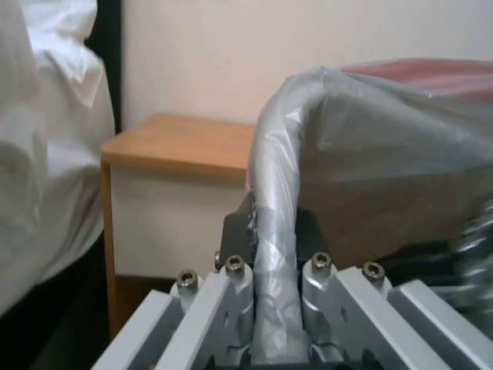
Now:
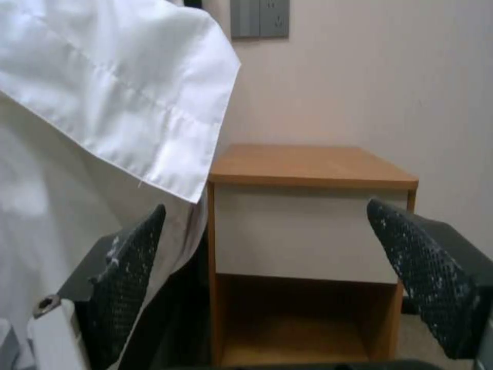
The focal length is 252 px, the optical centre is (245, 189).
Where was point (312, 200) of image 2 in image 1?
[234, 192]
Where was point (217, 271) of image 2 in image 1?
[116, 272]
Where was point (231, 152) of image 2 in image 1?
[149, 123]
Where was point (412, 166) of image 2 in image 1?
hidden
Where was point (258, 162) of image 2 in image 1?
[175, 139]
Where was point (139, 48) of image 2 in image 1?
out of view
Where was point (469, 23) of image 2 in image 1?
[410, 13]
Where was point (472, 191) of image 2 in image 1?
hidden
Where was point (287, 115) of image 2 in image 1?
[222, 86]
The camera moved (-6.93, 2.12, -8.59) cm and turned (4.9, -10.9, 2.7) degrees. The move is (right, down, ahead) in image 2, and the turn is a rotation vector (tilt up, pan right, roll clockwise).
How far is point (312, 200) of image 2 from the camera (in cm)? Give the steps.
Same point in image 1: (234, 192)
Lens distortion: small
Without the rotation = (234, 192) rotated by (-4.9, 10.9, -2.7) degrees = (283, 213)
Shift in x = 283 - 312 = -29 px
Pixels from centre = 283 - 245 = 38 px
Depth = (focal length * move right - pixels from centre * move ahead) / shift = (252 * (-6.93) - 38 * (-8.59)) / (-29) = (-1746.36 - (-326.42)) / (-29) = -1419.94 / (-29) = 49.0 cm
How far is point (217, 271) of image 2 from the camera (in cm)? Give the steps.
Same point in image 1: (116, 272)
Lens distortion: small, but non-square pixels can throw off triangulation
Depth by eye ≈ 53.2 cm
